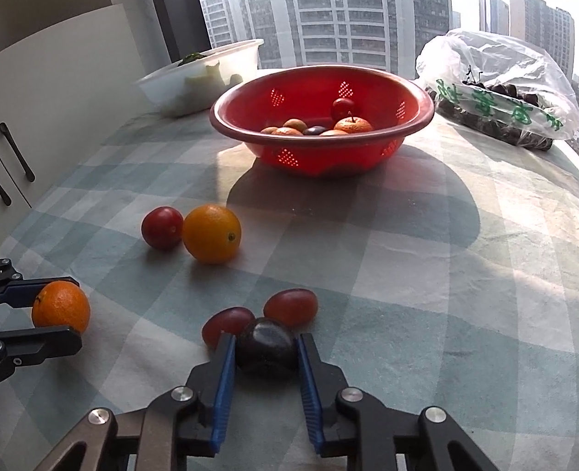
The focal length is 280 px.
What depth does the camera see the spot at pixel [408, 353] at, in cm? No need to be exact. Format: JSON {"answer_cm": 12}
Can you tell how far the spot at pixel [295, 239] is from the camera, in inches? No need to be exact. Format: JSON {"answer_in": 7}
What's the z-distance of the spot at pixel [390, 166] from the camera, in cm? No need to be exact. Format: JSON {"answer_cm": 23}
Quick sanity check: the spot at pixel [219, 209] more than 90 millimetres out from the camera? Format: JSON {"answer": true}
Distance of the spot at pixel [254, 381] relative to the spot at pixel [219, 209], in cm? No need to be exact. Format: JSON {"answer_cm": 10}
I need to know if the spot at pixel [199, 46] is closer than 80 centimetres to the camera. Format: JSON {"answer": true}
